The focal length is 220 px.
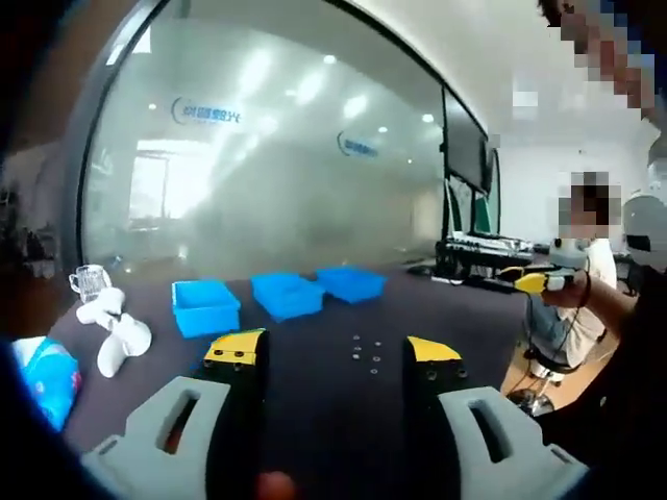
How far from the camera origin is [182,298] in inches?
14.98

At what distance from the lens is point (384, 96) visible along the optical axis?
987 millimetres

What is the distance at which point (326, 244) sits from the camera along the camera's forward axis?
0.88m

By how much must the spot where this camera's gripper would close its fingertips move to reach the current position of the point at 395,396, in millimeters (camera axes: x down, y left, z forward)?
(133, -68, 85)

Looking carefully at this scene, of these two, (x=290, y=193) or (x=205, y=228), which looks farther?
(x=290, y=193)

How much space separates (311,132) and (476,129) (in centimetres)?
90.9

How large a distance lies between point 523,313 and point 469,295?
7.64 inches

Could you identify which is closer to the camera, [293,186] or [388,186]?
[293,186]

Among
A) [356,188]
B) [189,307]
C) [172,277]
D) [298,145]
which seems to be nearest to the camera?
[189,307]

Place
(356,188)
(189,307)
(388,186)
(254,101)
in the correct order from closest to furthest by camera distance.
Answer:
(189,307)
(254,101)
(356,188)
(388,186)

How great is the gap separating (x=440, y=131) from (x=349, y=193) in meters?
1.07

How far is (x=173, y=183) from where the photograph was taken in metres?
0.49

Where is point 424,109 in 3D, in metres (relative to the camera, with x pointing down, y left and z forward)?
(-0.903, -0.583, 1.250)

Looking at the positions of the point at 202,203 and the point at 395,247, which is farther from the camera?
the point at 395,247

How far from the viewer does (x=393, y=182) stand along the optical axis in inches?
43.11

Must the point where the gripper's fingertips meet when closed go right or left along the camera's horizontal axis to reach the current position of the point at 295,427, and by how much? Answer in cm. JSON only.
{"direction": "left", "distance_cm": 4.1}

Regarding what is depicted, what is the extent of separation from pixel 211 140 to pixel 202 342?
22.25 inches

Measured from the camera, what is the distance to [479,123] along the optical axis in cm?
208.0

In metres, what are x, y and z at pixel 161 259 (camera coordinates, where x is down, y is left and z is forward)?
(0.055, 0.527, 0.495)

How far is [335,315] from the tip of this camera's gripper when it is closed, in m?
0.34

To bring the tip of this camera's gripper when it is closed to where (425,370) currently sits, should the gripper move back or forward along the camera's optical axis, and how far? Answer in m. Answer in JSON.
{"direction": "back", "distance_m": 0.052}

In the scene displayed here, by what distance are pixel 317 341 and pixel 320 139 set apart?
2.355 feet

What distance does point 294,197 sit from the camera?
75.9cm

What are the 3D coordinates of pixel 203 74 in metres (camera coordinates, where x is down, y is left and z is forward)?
(-0.545, 0.445, 0.463)

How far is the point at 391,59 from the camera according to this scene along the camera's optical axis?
3.278ft

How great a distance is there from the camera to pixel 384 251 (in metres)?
1.11

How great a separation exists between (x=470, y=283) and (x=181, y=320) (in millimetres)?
809
